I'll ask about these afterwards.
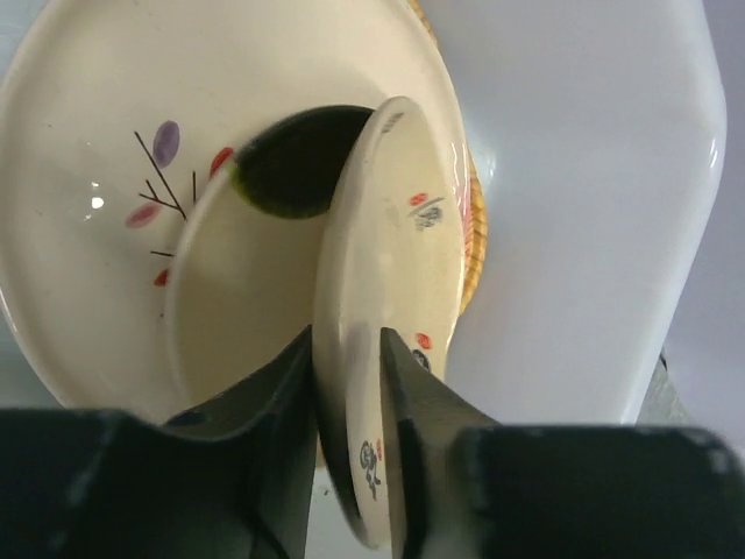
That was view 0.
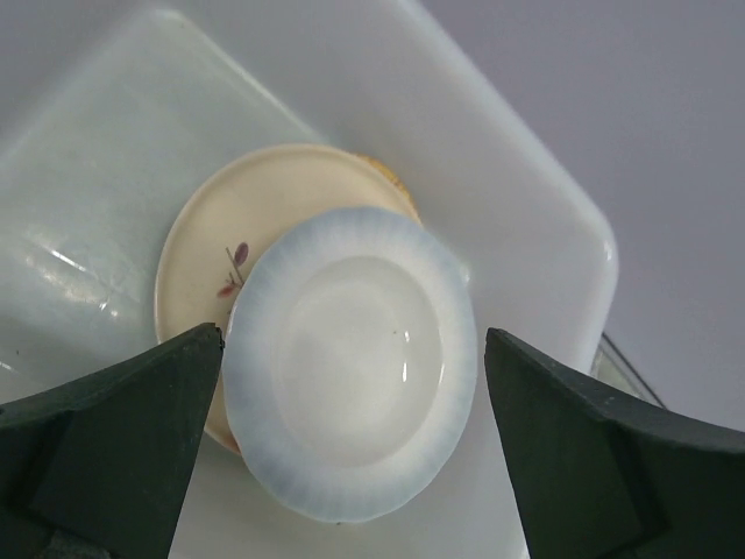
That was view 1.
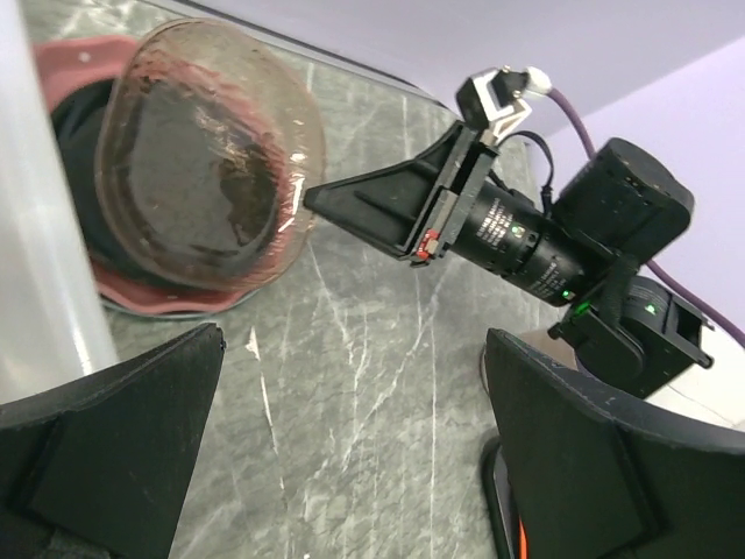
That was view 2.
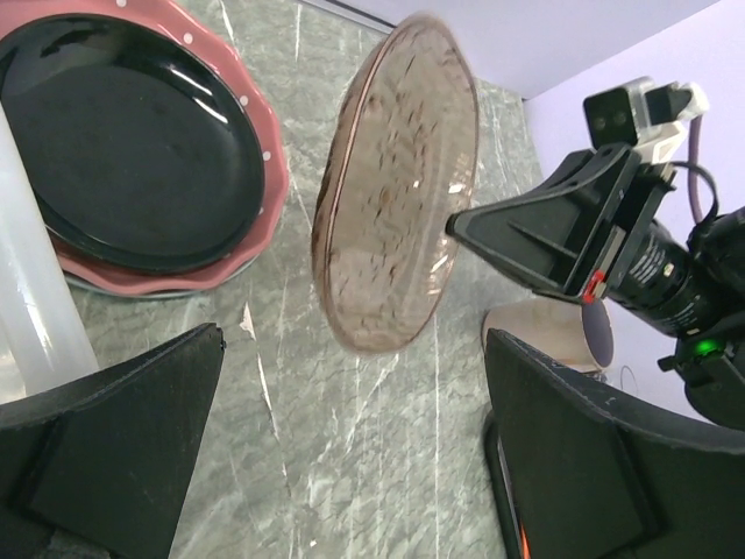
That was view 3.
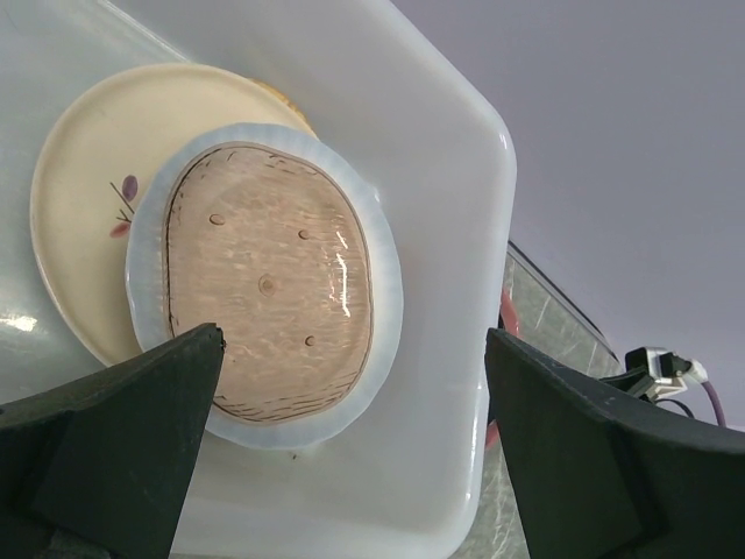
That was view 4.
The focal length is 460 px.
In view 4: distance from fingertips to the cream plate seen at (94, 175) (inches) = 7
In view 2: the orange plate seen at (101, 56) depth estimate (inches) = 12
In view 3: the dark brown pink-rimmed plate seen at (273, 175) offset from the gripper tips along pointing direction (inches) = 7
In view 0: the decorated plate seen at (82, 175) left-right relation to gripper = left
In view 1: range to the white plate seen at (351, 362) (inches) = 11
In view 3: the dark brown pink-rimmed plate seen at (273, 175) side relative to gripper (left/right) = left
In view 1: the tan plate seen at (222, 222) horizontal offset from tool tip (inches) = left by 3
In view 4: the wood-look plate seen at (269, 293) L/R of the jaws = left
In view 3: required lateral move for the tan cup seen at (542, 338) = right
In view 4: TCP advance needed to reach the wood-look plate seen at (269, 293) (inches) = 3
